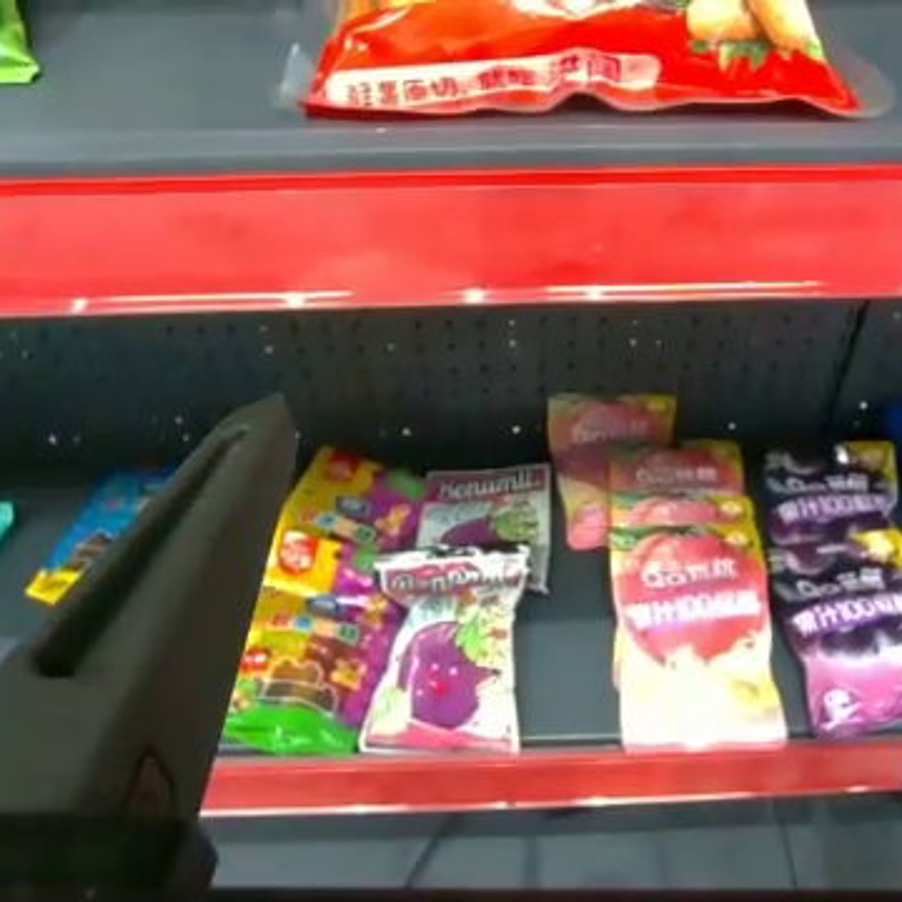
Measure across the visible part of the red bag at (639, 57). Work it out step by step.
True size: about 16.1 cm
Endpoints: (321, 57), (825, 57)
Size in pixels = 825 - 321 = 504 px
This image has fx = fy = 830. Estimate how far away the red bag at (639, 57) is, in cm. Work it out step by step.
Depth = focal length * true size / size in pixels = 830 * 16.1 / 504 = 26.5 cm
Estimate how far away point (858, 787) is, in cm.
57.0
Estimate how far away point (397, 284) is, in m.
0.252
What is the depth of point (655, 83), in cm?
26.2
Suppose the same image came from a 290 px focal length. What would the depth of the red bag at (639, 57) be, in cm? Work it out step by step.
Depth = focal length * true size / size in pixels = 290 * 16.1 / 504 = 9.3 cm
